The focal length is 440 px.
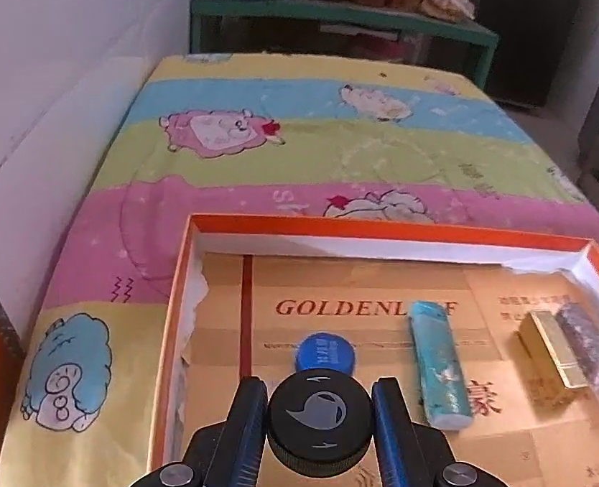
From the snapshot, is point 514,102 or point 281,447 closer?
point 281,447

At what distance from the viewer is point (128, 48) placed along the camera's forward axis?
0.47 metres

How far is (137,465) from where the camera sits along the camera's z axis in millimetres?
176

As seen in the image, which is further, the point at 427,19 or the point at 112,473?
the point at 427,19

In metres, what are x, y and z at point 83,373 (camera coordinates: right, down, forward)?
(-0.116, 0.067, 0.209)

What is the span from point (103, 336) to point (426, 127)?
0.41 metres

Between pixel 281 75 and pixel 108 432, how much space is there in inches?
19.60

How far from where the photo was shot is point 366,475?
18.0 centimetres

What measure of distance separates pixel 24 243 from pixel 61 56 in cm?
14.9

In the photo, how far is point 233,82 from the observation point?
534 mm

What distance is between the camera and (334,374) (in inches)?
4.65

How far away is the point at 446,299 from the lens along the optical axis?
10.76 inches

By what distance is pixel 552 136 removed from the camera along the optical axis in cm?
194.1

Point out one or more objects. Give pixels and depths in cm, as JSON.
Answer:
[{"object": "blue cap", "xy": [326, 352], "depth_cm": 21.4}, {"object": "gold lighter", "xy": [549, 348], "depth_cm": 22.5}, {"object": "black round cap", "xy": [320, 433], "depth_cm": 10.6}, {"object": "teal lighter", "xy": [439, 367], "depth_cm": 21.5}, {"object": "orange-rimmed box", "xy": [373, 227], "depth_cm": 27.9}, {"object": "cartoon cloth", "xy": [330, 141], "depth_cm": 42.6}]

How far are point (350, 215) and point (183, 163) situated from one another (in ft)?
0.50

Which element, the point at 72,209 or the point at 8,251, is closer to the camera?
the point at 8,251

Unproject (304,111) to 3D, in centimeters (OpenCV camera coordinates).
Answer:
(0.4, -14.6, 47.7)

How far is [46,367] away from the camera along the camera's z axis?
207 mm
